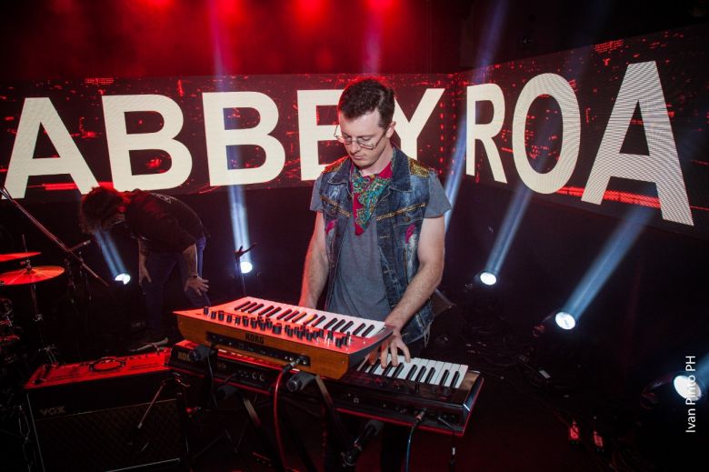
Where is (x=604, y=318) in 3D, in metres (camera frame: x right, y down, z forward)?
(2.07, 0.69, 3.73)

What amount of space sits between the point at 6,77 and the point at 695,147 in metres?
6.36

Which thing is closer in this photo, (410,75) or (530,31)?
(530,31)

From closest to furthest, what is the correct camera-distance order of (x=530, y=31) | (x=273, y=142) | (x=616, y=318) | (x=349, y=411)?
1. (x=349, y=411)
2. (x=616, y=318)
3. (x=530, y=31)
4. (x=273, y=142)

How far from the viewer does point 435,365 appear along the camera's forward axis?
1.89m

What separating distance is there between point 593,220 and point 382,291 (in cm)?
245

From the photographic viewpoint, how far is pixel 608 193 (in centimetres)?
345

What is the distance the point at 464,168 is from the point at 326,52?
7.65 feet

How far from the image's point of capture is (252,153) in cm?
561

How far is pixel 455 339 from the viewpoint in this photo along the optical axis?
491cm

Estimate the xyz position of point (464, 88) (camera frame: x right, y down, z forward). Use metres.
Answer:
(1.39, -1.85, 5.65)

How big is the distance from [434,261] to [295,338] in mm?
772

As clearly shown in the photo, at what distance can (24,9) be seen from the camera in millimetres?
4859

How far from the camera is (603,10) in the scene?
363 cm

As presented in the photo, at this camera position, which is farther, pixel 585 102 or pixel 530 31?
pixel 530 31

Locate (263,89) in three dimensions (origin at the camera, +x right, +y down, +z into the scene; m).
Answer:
(-1.11, -1.78, 5.48)

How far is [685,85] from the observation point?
2.73 m

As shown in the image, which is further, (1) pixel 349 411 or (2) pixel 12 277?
(2) pixel 12 277

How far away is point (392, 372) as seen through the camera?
1.84 metres

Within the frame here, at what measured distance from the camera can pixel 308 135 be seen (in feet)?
18.7

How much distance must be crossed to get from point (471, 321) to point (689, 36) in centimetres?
329

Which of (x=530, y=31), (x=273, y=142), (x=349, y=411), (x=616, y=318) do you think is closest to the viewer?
(x=349, y=411)

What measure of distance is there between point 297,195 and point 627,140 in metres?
3.85
